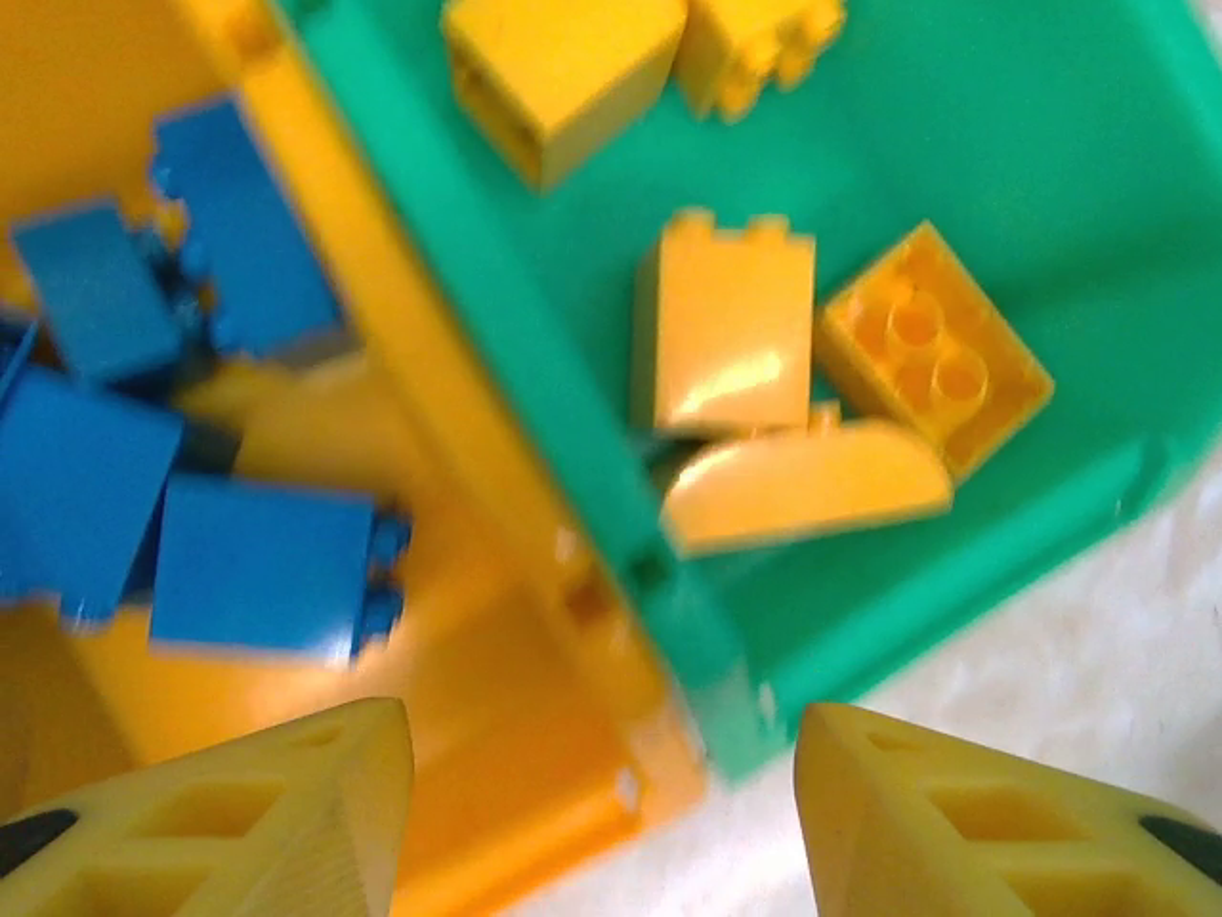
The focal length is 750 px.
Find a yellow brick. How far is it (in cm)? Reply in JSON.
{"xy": [554, 75], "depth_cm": 14.6}
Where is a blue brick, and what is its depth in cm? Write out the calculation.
Position in the image: (117, 329)
Endpoints: (69, 213), (149, 388)
Size in the image = √((149 − 69)² + (388 − 213)²) = 192 px
Actual size ≈ 3.4 cm
Depth = focal length × actual size ÷ size in the image = 750 × 3.4 ÷ 192 = 13.3 cm
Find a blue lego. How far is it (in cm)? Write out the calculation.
Position in the image: (277, 572)
Endpoints: (160, 556), (389, 584)
Size in the image = √((389 − 160)² + (584 − 556)²) = 231 px
Actual size ≈ 4.3 cm
Depth = focal length × actual size ÷ size in the image = 750 × 4.3 ÷ 231 = 14.0 cm
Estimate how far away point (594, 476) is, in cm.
10.2
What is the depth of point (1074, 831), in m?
0.063
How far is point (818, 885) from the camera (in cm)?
8.6
